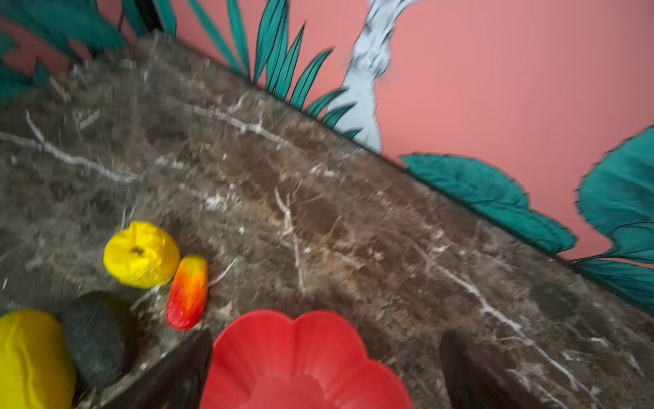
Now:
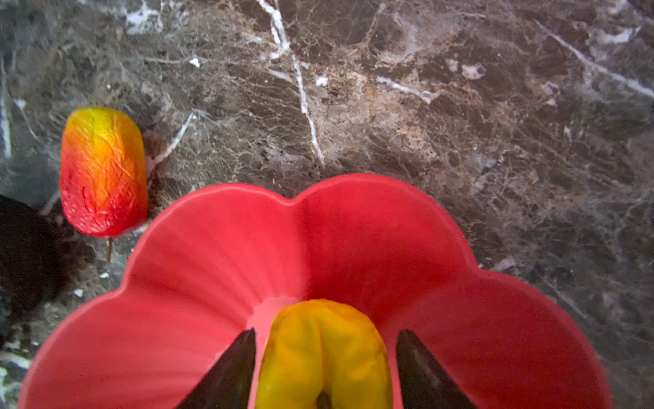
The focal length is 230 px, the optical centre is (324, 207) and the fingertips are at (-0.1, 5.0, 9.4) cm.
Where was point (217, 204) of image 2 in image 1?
[257, 320]
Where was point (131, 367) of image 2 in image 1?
out of view
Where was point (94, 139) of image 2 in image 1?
[192, 275]
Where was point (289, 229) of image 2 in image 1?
[288, 335]
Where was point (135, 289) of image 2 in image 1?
[213, 368]
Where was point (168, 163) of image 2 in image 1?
[217, 285]
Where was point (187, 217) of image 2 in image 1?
[242, 326]
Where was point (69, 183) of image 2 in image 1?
[175, 297]
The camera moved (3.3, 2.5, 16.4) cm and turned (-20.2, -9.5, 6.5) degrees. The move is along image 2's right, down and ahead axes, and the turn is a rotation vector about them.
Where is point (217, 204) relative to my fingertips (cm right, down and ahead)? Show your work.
Same point in image 1: (257, 320)
Lens distortion: small
With the camera's turn undone = (257, 320) rotated by (20.2, 9.5, -6.5) degrees = (309, 233)
Shift in x = 309 - 217 = 92 px
Pixels from centre = 309 - 324 = -15 px
Depth = (focal length * move right - pixels from centre * move ahead) / shift = (230 * 3.3 - (-15) * 16.4) / 92 = (759 - (-246)) / 92 = 1005 / 92 = 10.9 cm
Right of the camera = (x - centre x) * depth / focal length = (217 - 324) * 10.9 / 230 = -5.1 cm
Down from the camera = (y - centre y) * depth / focal length = (204 - 207) * 10.9 / 230 = -0.1 cm
Offset = (right, down, depth) - fingertips = (-5.1, -0.1, 10.9) - (-0.1, 5.0, 9.4) = (-5.0, -5.1, 1.5) cm
Would closing now pinch that exact spot? no
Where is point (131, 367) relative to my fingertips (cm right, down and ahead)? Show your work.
Same point in image 1: out of view, so can't triangulate
Depth ≈ 12.0 cm
Right of the camera ≈ -10.1 cm
Down from the camera ≈ 7.8 cm
Offset = (right, down, depth) - fingertips = (-10.1, 7.8, 12.0) - (-0.1, 5.0, 9.4) = (-10.0, 2.8, 2.6) cm
Would closing now pinch that exact spot? no
